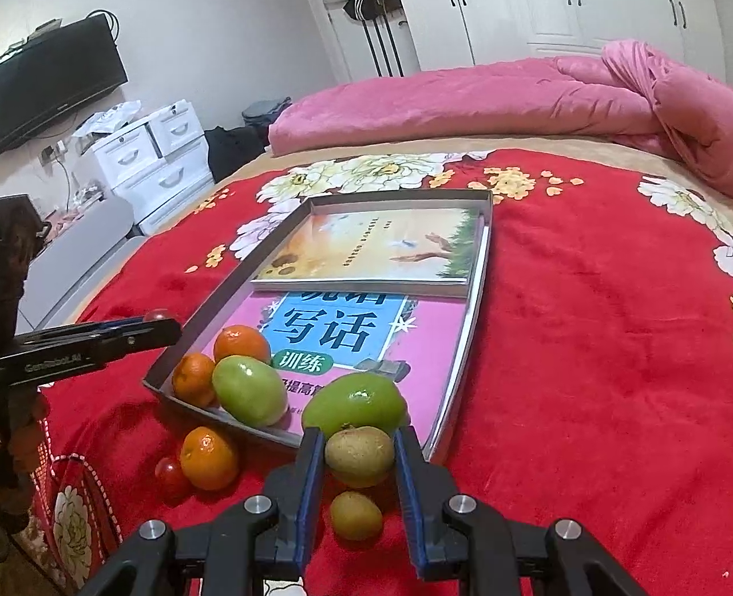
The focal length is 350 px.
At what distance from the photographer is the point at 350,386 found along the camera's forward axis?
168 millimetres

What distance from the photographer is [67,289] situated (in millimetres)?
913

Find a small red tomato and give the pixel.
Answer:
(171,476)

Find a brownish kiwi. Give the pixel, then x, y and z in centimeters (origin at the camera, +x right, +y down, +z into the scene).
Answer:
(359,456), at (-0.2, 4.9, 10.2)

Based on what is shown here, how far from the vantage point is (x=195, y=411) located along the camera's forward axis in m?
0.19

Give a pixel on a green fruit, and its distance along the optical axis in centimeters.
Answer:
[250,390], 18.9 centimeters

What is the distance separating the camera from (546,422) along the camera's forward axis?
0.16 m

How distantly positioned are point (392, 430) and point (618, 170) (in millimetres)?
455

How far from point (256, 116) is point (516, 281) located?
228.3cm

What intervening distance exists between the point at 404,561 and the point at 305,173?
0.57 m

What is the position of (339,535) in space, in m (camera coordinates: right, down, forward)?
(-0.014, 0.119, 0.148)

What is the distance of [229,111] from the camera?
2011 mm

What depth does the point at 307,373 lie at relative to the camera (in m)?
0.23

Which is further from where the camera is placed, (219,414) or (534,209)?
(534,209)

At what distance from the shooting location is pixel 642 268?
0.22 m

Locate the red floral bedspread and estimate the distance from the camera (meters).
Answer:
(623, 375), 0.171 meters

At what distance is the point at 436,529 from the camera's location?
0.07 meters

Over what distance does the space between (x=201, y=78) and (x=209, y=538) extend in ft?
8.11

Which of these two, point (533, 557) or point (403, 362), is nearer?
point (533, 557)

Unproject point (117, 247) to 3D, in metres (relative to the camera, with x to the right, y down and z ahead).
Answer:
(-0.962, -0.232, 1.113)

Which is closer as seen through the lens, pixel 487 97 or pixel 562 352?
pixel 562 352
